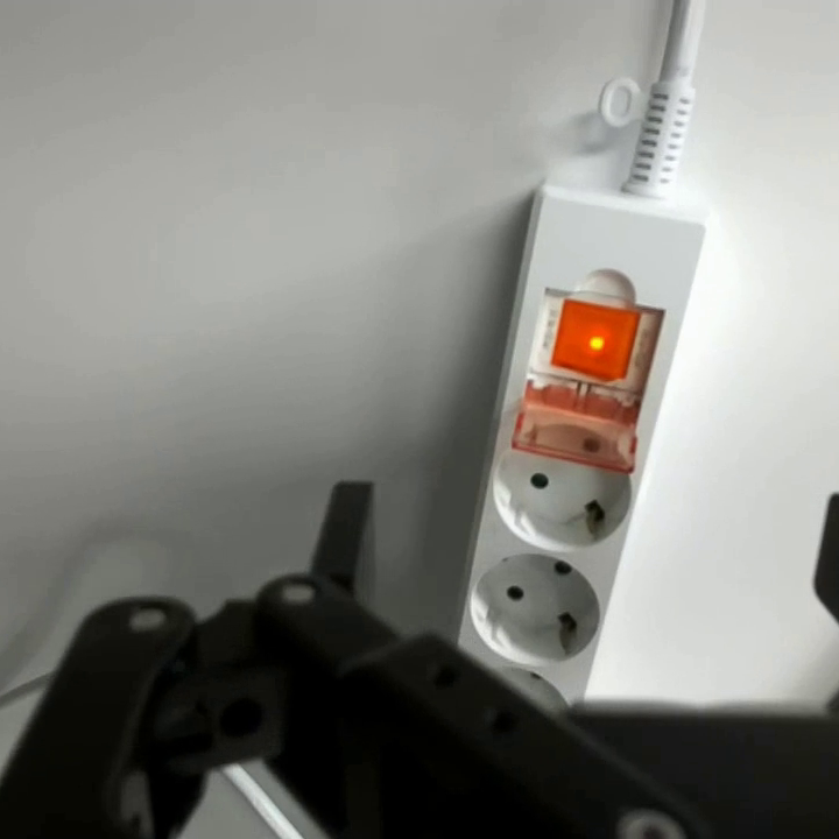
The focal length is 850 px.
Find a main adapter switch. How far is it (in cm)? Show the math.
Location: (600, 328)
Opposite edges: (555, 332), (633, 348)
Size in the image = √((633 - 555)² + (348 - 332)²) = 80 px
True size ≈ 2.2 cm
Distance = focal length · true size / size in the image = 850 · 2.2 / 80 = 23.4 cm
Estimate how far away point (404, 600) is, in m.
0.318
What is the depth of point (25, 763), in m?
0.085
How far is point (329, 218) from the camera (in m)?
0.272
